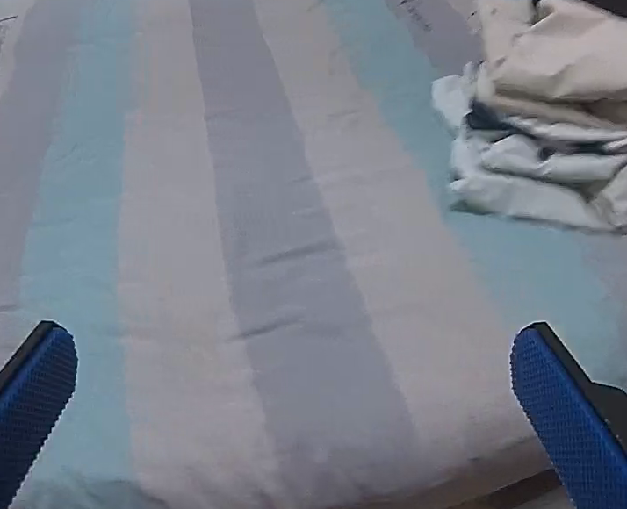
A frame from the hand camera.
Prompt: Estimate depth: the spot at pixel x=145, y=206.
Response: Around 26.3 inches.

Prompt: The spot at pixel x=457, y=282 and the spot at pixel x=86, y=496: which of them is farther from the lens?
Response: The spot at pixel x=457, y=282 is further.

Prompt: Not the pixel distance, the real one: how far is the spot at pixel x=65, y=260 from the spot at pixel x=86, y=496?
Response: I get 11.6 inches.

Prompt: is the spot at pixel x=151, y=285 closer than 10 inches to the camera
Response: No.

Prompt: What depth does the camera see the spot at pixel x=65, y=260 at?
Response: 24.1 inches or so.

